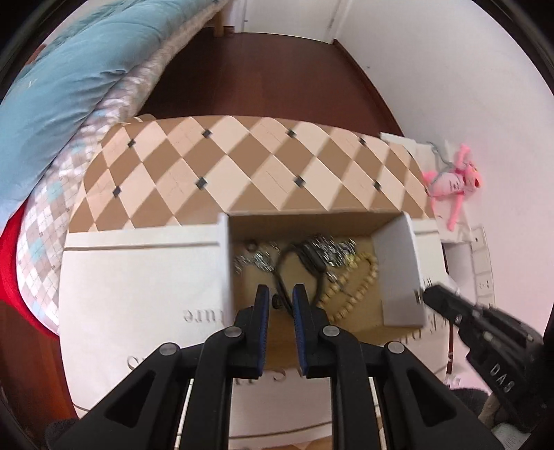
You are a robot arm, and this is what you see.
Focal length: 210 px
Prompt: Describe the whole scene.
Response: A black gripper reaches over an open box holding jewelry and a black curved item, on a table with a brown and cream diamond pattern. A bed with blue and patterned bedding is on the left, and a small pink toy hangs by the wall on the right. The floor behind the table is dark reddish brown.

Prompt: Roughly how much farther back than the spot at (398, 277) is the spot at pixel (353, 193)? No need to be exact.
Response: That's about 7 cm.

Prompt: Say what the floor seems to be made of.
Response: Dark reddish-brown wood

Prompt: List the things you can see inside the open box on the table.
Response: Beaded strand, silver-coloured jewelry, black curved item

